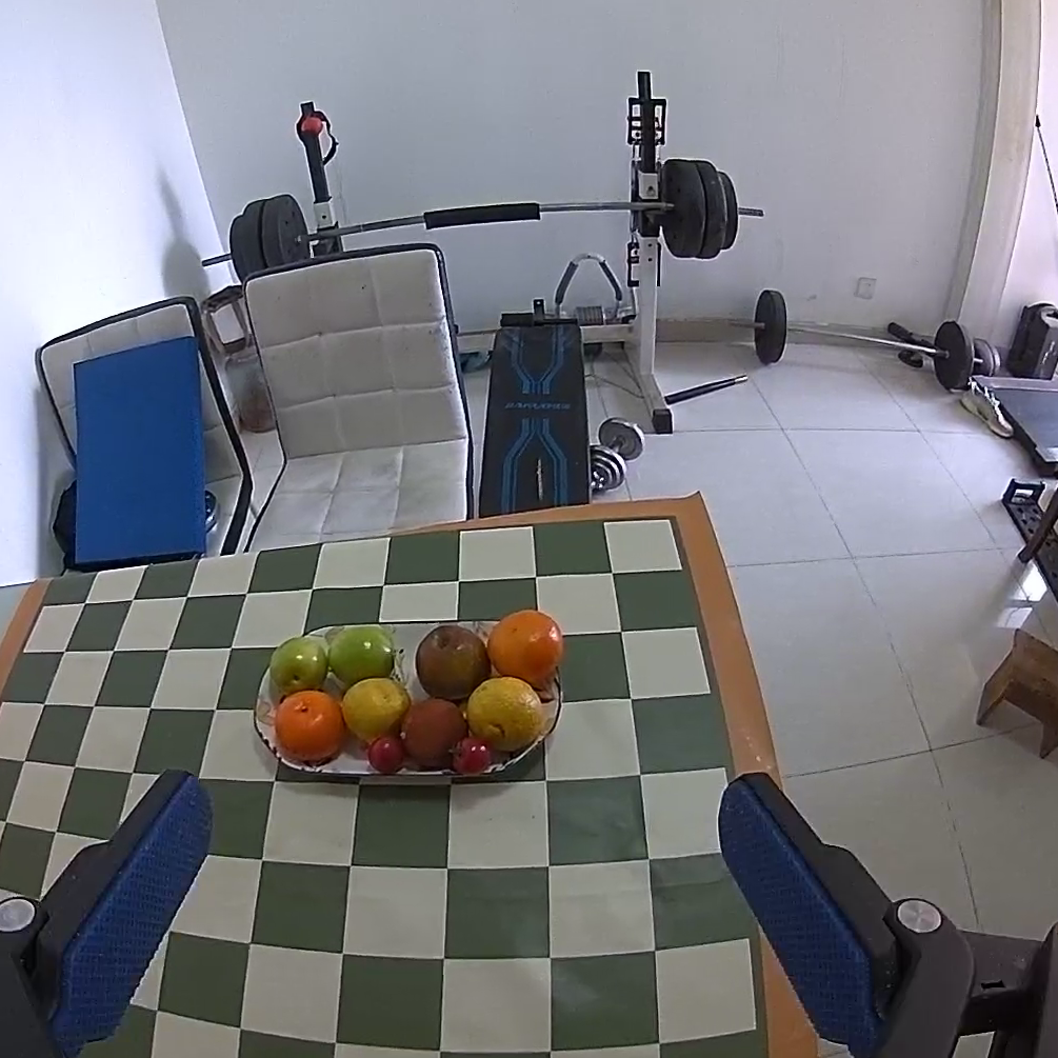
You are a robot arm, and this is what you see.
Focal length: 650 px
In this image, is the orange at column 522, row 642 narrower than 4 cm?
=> nope
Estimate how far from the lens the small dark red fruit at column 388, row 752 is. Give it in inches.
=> Looks like 20.2 in.
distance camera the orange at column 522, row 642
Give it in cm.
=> The orange at column 522, row 642 sits about 53.9 cm away.
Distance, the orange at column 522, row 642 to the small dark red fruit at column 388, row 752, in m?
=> I'd say 0.143 m.
